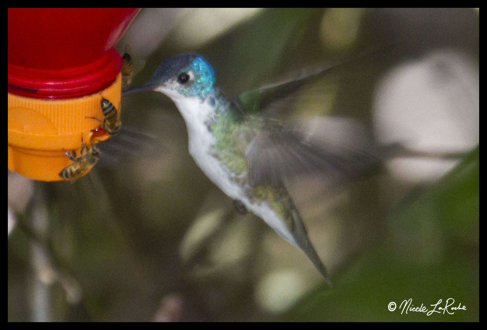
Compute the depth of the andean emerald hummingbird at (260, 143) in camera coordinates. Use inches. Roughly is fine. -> 10 in
